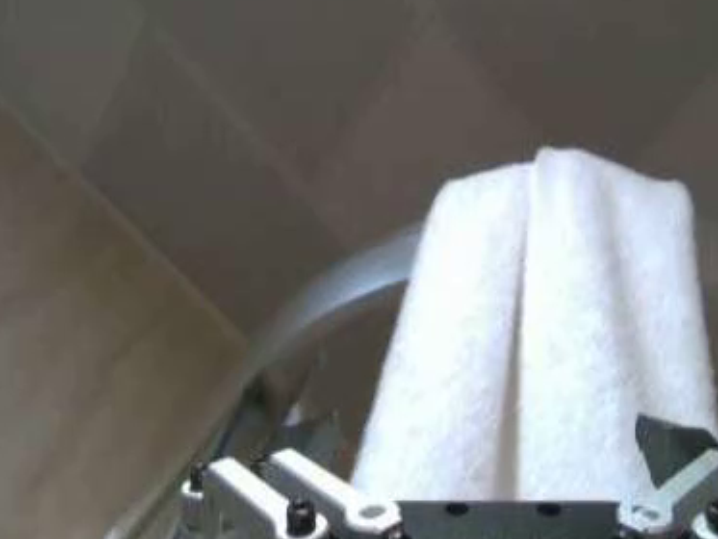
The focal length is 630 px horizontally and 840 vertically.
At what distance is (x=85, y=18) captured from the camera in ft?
3.205

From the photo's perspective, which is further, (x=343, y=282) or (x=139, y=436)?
(x=139, y=436)

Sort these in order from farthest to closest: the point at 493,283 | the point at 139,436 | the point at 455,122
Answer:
1. the point at 139,436
2. the point at 455,122
3. the point at 493,283

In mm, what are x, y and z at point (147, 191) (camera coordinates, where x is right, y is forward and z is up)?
(-333, 1069, 96)

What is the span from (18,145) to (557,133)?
84.1cm

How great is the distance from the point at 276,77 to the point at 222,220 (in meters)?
0.219

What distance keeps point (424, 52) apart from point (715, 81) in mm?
374

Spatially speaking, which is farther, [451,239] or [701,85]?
[701,85]

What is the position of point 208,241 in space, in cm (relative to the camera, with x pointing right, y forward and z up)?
(-23.8, 107.0, 3.6)

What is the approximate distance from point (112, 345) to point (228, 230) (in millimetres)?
210

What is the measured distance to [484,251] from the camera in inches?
15.58

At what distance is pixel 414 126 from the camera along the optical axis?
34.38 inches

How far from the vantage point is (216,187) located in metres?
1.022

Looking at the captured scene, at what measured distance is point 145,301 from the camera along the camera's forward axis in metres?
1.078

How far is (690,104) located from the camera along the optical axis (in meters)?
0.742

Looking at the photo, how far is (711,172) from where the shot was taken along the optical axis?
0.767 metres

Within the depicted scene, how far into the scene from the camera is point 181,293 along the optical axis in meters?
1.117

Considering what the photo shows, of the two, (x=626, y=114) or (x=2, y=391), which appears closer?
(x=626, y=114)

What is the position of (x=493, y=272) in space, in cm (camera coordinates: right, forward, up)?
(8.3, 37.8, -0.1)

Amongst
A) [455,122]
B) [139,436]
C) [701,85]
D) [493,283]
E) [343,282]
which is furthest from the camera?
[139,436]

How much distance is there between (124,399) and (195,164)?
11.06 inches

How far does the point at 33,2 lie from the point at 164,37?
0.684 feet

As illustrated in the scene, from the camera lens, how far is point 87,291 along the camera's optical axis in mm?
1031
